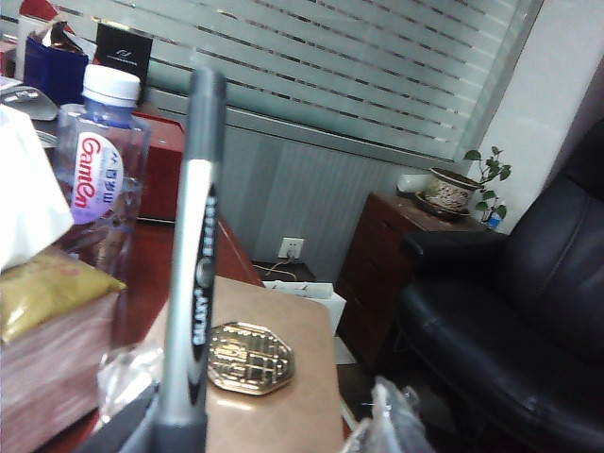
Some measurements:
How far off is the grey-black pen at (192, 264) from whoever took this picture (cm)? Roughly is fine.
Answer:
8
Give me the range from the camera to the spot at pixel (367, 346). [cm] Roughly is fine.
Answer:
154
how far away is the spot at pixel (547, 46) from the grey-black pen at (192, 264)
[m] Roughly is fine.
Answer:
1.79
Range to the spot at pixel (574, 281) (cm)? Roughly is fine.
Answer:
117
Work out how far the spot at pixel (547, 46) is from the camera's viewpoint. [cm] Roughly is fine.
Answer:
151
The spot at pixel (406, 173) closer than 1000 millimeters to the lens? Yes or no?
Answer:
No.
